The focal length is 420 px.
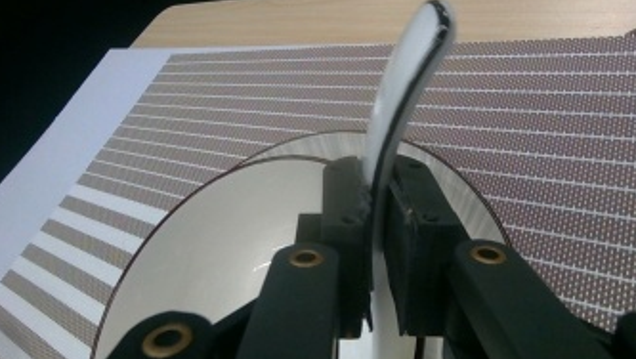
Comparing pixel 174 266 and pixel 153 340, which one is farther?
pixel 174 266

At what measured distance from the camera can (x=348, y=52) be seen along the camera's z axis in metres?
0.29

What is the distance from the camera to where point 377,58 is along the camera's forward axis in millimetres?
277

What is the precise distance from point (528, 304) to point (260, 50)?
12.76 inches

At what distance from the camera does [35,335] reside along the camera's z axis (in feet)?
0.92

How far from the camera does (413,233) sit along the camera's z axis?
77 mm

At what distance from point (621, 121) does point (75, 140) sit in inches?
17.10

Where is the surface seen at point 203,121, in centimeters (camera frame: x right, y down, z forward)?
(-9.0, -4.6, 32.8)

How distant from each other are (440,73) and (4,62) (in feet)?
1.73

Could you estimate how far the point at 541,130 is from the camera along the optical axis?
196 millimetres

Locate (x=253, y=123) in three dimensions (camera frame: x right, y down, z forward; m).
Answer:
(-0.046, -0.041, 0.299)

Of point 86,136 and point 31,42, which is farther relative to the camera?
point 31,42

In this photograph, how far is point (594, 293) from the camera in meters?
0.15

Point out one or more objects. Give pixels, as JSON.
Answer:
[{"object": "white spoon", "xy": [405, 92]}]

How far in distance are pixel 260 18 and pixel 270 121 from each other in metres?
0.18

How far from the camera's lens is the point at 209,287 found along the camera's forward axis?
17.5cm

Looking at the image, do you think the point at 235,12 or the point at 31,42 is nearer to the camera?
the point at 235,12

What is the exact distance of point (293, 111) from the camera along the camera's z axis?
0.29 m
